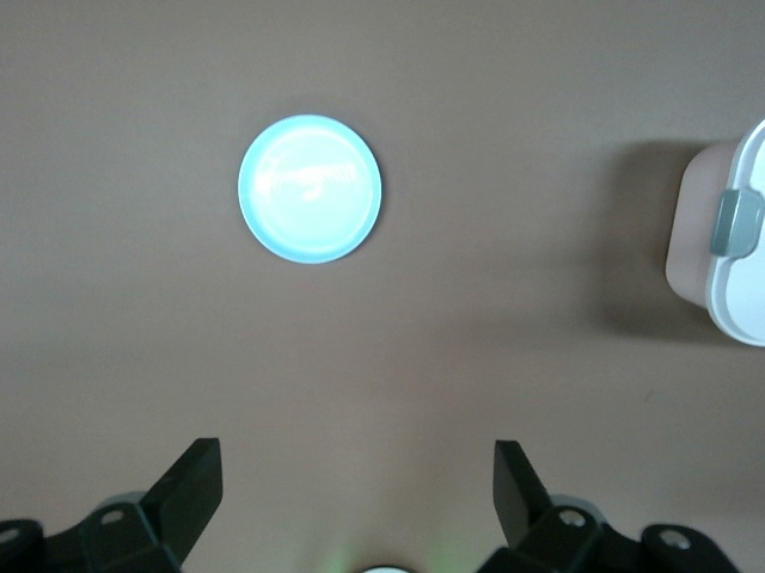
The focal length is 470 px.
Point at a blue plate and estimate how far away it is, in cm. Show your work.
Pixel: (308, 173)
Edges: (310, 115), (310, 263)
Size in pixels = 263 - 115 = 148 px
Real size ~ 18.7 cm
Depth = focal length * real size / size in pixels = 470 * 18.7 / 148 = 59.4 cm
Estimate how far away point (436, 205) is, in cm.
60.4
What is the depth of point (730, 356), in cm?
62.3
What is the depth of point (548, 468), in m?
0.664
